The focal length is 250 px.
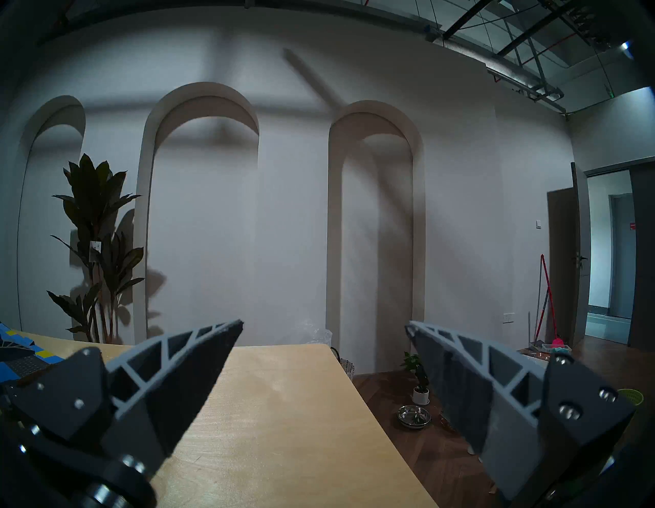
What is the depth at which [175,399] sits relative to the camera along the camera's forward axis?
65 millimetres

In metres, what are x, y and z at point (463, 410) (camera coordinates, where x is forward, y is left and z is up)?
(0.069, -0.043, -0.049)

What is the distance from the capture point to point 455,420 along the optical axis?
73 millimetres

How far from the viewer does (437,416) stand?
143.5cm

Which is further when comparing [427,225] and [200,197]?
[427,225]

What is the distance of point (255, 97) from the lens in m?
1.662

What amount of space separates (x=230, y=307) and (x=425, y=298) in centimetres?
148.5

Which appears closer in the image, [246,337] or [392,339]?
[246,337]

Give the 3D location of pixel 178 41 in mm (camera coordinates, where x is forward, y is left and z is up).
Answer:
(1534, 1105, 1597)

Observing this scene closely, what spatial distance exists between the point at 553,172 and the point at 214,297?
155.65 inches

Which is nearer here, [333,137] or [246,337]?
[246,337]

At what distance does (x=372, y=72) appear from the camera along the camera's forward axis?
186.4 cm

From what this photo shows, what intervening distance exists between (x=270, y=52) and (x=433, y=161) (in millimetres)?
1527

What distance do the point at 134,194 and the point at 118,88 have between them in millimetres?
846

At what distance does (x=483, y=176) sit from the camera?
2.062 m

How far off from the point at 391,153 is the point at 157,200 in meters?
1.883

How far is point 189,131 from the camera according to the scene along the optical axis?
5.687 feet

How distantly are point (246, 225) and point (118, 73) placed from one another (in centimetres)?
153.2

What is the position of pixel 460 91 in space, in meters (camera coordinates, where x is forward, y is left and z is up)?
(2.051, -1.262, 1.491)

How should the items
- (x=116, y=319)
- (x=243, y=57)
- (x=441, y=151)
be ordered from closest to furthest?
(x=116, y=319) → (x=243, y=57) → (x=441, y=151)

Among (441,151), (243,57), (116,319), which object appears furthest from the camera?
(441,151)

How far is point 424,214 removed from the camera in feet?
6.398

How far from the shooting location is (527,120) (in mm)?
2504
